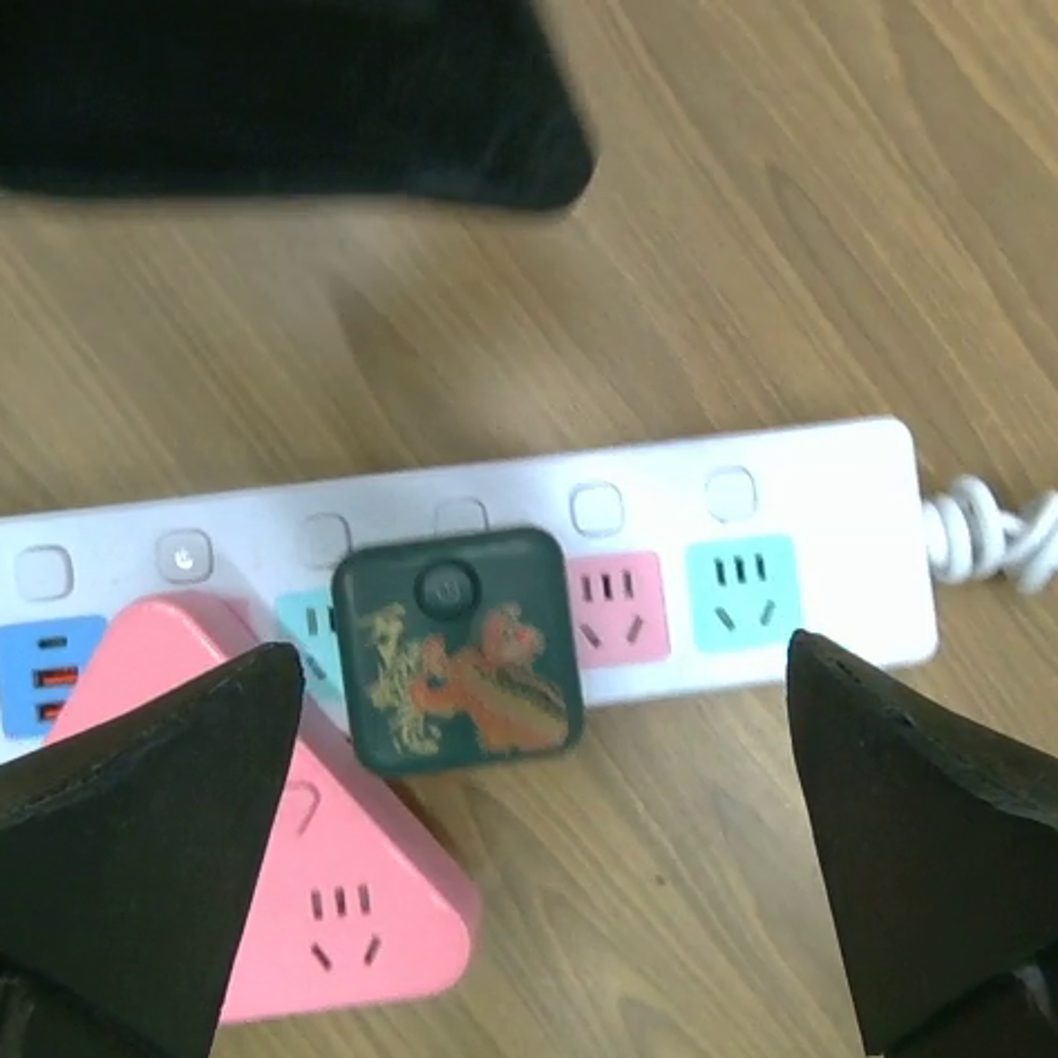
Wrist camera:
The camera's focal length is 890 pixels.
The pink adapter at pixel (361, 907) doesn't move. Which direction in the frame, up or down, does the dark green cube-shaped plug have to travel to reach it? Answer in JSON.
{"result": "down"}
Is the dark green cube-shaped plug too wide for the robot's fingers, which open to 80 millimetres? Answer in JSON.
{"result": false}
